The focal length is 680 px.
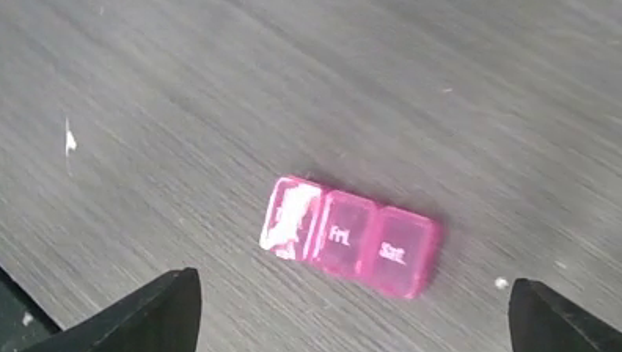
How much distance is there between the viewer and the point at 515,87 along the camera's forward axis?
1.032 ft

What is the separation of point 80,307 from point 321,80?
20.7cm

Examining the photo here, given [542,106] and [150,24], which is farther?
[150,24]

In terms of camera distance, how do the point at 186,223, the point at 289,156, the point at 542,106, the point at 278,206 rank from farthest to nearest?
the point at 186,223 → the point at 289,156 → the point at 278,206 → the point at 542,106

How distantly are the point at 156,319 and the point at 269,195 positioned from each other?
24.6cm

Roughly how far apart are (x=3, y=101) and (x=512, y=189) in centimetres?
33.4

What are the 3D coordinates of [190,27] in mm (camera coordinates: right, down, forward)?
(-68, -84, 398)

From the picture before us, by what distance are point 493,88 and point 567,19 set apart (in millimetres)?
45

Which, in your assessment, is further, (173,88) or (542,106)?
(173,88)

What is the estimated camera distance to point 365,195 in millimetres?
345

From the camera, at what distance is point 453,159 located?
0.33 m

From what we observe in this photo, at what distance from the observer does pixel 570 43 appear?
0.30 metres

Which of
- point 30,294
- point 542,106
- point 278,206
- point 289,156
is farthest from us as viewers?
point 30,294

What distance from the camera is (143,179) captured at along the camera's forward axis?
408 millimetres

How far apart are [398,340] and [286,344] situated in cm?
6.3

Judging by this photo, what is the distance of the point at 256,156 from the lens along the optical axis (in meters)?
0.38

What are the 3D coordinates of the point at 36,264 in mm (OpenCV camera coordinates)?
(-173, 57, 443)

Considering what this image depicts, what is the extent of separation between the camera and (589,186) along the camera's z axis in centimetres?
29.7

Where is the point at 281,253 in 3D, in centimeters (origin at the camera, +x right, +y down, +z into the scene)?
(-1.4, 3.9, 34.0)

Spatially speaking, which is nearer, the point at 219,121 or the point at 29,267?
the point at 219,121

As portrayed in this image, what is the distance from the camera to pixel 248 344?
37.2 centimetres

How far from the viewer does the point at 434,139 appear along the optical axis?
0.33 m

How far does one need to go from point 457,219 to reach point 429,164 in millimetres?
30
